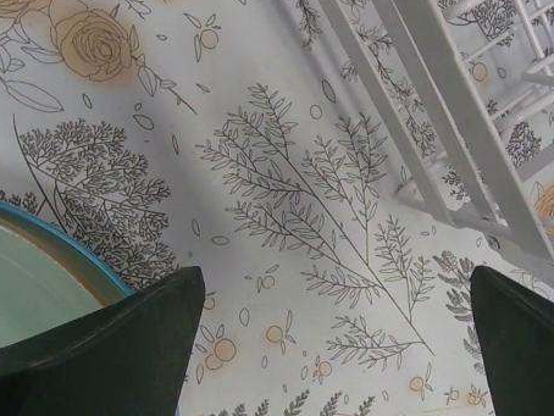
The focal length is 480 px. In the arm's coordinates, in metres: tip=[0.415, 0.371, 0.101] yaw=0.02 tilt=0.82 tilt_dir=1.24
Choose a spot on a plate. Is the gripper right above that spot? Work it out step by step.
Plate: pixel (39, 271)
Where the gripper would land: (278, 238)
Offset right in the image ≈ -0.093 m
Offset up in the image ≈ -0.003 m
Image right, in the arm's axes = (cos(yaw), sin(yaw)) = (cos(0.02), sin(0.02)) = (1.000, 0.020)
Image up, in the arm's axes = (-sin(yaw), cos(yaw)) = (-0.020, 1.000)
Move = offset right × image right + offset up × image up = -0.093 × (1.000, 0.020) + (-0.003) × (-0.020, 1.000) = (-0.093, -0.005) m
New position = tip + move = (0.415, 0.371) + (-0.093, -0.005) = (0.322, 0.366) m
Distance to move = √((-0.093)² + (-0.005)²) = 0.093 m
Lined up (within 0.02 m)? 0.093 ≥ 0.02, so no
